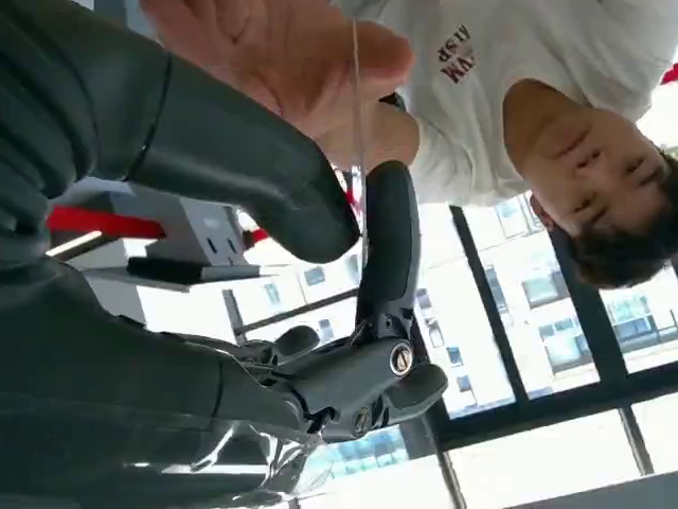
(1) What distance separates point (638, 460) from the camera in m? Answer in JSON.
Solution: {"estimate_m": 2.70}
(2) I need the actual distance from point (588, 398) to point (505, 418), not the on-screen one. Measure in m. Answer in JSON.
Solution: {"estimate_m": 0.53}
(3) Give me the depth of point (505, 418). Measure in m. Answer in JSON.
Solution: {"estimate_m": 2.94}
